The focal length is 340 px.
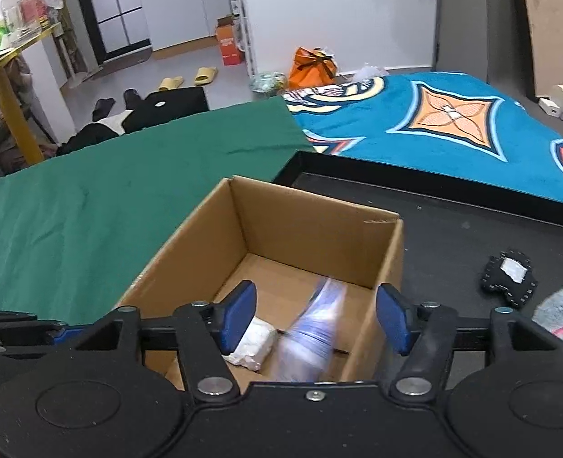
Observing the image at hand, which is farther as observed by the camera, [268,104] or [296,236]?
[268,104]

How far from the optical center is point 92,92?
226.1 centimetres

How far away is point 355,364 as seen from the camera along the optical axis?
169mm

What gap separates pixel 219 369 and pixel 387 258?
16.6cm

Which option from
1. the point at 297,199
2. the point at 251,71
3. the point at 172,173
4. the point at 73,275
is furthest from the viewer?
the point at 251,71

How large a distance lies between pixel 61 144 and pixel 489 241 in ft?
6.310

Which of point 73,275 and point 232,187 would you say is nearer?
point 232,187

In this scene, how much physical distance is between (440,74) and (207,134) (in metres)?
0.475

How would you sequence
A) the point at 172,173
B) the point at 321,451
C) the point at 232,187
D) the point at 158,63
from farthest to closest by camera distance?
the point at 158,63
the point at 172,173
the point at 232,187
the point at 321,451

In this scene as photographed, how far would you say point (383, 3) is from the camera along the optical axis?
1257mm

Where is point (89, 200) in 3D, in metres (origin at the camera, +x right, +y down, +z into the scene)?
(-0.322, -0.042, 0.499)

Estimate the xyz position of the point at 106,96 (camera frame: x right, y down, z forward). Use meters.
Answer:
(-1.304, -0.930, 2.099)

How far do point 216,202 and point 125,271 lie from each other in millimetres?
187

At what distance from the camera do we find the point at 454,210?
0.349 metres

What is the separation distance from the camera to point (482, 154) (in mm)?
415

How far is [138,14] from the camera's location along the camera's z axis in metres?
2.465

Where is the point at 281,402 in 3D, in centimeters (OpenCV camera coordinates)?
(-0.1, 3.1, 5.5)

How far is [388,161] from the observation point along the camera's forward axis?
44.0cm

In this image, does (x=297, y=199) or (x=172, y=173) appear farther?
(x=172, y=173)

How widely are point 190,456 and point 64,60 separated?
344.7 cm

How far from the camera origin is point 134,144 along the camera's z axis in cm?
58.2

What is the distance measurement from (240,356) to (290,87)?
132.7cm

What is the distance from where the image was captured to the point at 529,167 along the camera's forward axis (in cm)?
37.8
